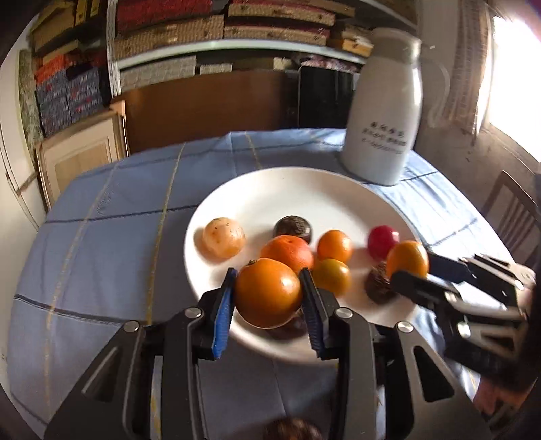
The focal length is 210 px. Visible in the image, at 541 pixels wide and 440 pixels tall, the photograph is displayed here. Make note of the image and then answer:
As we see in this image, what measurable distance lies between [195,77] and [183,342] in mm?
1057

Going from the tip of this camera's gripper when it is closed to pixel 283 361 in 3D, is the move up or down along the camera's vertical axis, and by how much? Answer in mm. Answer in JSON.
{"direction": "down", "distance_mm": 79}

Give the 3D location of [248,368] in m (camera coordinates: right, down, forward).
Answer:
(-0.015, 0.117, 0.138)

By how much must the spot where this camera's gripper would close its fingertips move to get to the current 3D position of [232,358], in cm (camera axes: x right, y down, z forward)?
(-2.8, 7.7, 1.3)

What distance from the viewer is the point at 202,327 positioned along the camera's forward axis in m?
0.074

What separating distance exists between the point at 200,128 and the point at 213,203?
861mm

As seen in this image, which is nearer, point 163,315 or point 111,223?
point 163,315

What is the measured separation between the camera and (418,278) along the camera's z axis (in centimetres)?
10.8

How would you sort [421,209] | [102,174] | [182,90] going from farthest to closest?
[182,90], [102,174], [421,209]

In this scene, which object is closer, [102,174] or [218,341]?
[218,341]

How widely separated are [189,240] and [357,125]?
0.329 meters

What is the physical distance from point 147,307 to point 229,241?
108 millimetres

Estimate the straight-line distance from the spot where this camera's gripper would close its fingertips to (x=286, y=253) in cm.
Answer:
4.1

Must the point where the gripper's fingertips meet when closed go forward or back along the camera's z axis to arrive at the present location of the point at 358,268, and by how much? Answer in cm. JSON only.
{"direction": "forward", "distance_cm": 7.5}

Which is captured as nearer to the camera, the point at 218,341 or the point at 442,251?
the point at 218,341

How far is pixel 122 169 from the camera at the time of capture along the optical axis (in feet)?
1.188

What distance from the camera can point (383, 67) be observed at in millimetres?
231

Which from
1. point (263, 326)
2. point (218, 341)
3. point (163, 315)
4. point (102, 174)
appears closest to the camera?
point (218, 341)

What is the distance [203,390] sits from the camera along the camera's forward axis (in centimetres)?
12.0

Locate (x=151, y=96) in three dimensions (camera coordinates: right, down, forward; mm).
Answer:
(-553, -601, 743)

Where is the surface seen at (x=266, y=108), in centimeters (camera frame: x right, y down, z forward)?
(-0.6, -58.7, 95.2)

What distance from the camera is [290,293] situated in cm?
9.9

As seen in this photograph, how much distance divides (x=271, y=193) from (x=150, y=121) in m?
0.898

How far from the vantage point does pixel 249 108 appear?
0.932 m

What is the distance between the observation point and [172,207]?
27.7 cm

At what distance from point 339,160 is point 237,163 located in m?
0.208

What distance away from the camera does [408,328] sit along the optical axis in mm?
63
